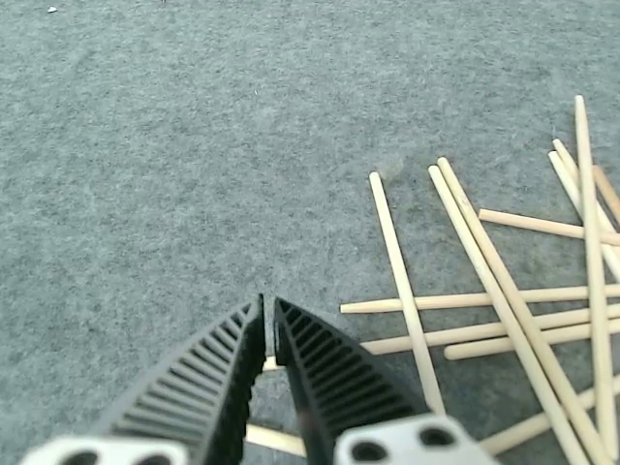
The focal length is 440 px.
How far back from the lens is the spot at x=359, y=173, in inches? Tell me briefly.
From the lens, the spot at x=359, y=173 is about 9.0 inches away.
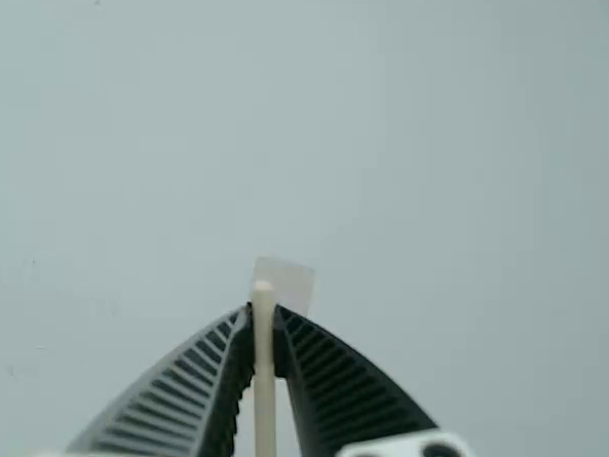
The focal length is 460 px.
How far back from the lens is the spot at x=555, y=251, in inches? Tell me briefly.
From the lens, the spot at x=555, y=251 is about 19.3 inches away.
